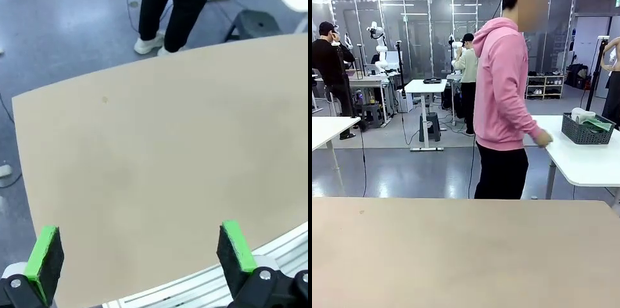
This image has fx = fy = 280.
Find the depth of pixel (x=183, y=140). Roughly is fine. 0.73 m
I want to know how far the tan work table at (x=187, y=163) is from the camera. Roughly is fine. 0.71 m
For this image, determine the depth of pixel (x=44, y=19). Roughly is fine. 2.03 m
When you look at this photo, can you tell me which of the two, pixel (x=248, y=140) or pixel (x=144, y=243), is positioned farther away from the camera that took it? Pixel (x=248, y=140)
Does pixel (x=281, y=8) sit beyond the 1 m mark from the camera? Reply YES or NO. YES
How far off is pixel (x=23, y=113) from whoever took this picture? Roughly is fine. 0.73 m
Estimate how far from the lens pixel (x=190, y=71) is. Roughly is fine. 0.82 m
